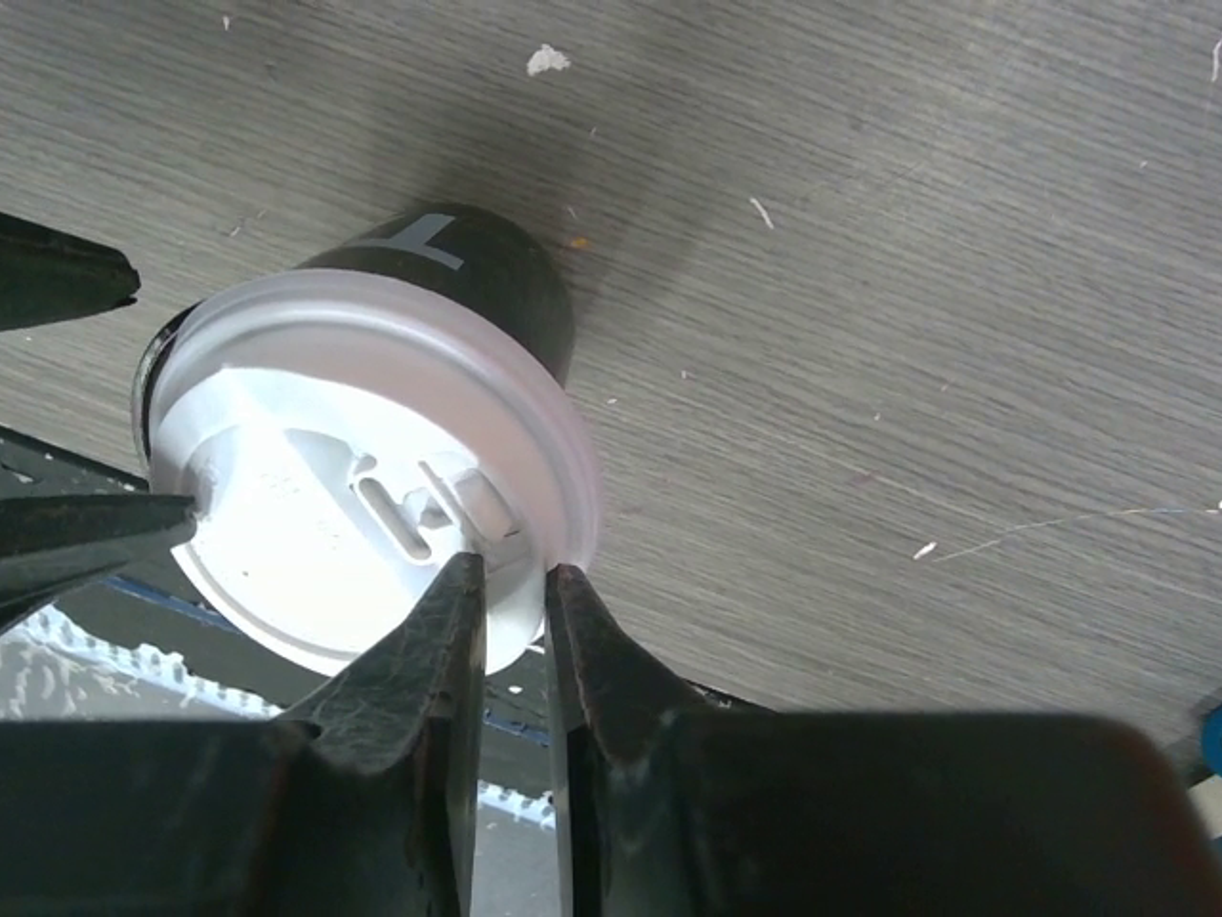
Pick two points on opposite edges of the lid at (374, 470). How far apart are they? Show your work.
Actual span ≈ 8.2 cm
Opposite edges: (152, 473), (597, 468)
Apparent span = √((597 − 152)² + (473 − 468)²) = 445 px
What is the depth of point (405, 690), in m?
0.084
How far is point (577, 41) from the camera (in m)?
0.194
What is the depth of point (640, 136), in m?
0.204
